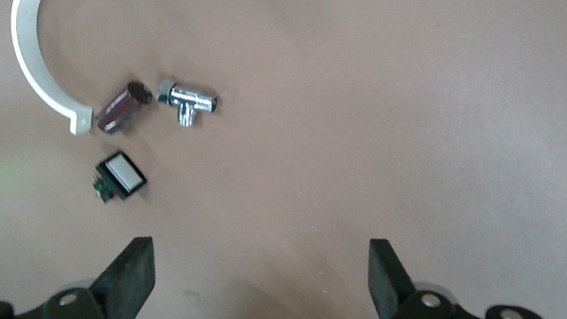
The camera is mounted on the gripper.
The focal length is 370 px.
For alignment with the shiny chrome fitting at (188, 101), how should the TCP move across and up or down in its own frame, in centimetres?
In the gripper's frame, pointing the fingers straight at the shiny chrome fitting at (188, 101) calls for a shift of 8.4 centimetres left and 6.3 centimetres up.
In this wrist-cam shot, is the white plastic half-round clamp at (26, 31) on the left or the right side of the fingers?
Easy: left.
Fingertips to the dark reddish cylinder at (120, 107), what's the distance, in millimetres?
Close to 275 millimetres.
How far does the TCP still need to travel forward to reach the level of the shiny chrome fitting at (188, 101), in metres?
About 0.204 metres.
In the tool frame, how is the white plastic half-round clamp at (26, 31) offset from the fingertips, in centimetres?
The gripper should go 26.9 centimetres left, 13.8 centimetres up and 24.3 centimetres forward.
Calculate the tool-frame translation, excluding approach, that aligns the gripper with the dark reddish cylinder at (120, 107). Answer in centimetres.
To line the gripper up with the dark reddish cylinder at (120, 107) in its own frame, it should move 15.8 centimetres left and 5.7 centimetres up.
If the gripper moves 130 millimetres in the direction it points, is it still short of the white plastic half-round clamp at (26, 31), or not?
Yes
